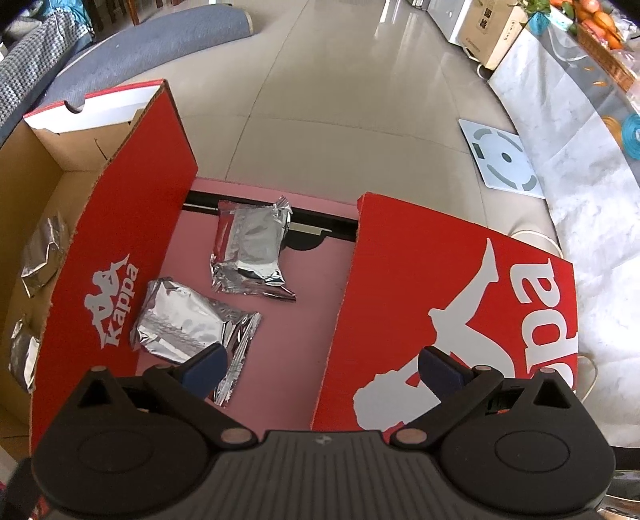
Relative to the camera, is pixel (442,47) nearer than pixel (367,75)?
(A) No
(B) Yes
A
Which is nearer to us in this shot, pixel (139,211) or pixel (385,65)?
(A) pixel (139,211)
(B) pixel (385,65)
A
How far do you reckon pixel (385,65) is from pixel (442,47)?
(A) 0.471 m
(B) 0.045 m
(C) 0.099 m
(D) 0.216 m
A
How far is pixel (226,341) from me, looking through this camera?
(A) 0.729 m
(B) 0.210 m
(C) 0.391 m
B
